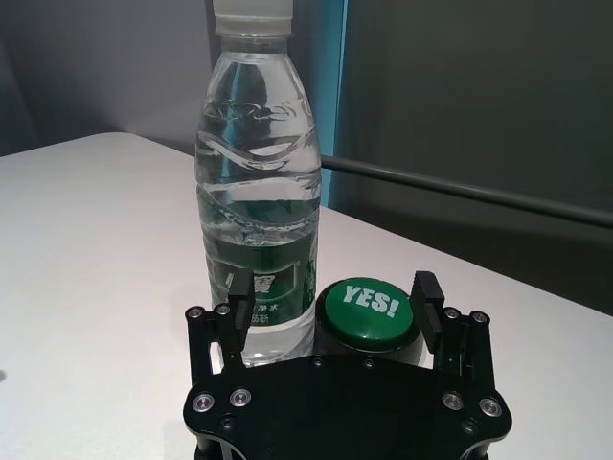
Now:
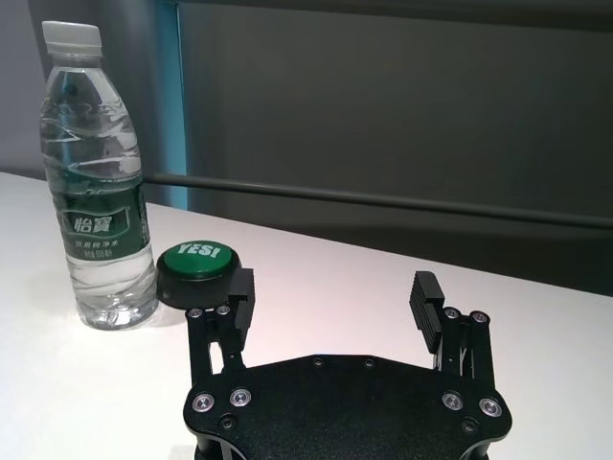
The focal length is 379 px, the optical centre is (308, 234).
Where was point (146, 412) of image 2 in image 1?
out of view
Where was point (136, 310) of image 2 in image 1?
hidden
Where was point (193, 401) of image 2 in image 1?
on the gripper
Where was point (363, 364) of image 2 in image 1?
on the gripper
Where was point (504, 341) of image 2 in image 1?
out of view
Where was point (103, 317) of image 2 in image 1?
hidden
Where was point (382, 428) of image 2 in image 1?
on the gripper
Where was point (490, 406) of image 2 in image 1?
on the gripper
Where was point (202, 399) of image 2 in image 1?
on the gripper
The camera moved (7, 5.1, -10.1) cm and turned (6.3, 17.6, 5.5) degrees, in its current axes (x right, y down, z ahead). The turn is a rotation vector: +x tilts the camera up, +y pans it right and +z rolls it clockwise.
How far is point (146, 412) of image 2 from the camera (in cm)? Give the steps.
In image 1: out of view, so can't triangulate
Depth ~ 23.6 cm
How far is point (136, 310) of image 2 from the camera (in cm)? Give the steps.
In image 1: hidden, so can't triangulate
Depth ~ 29.2 cm
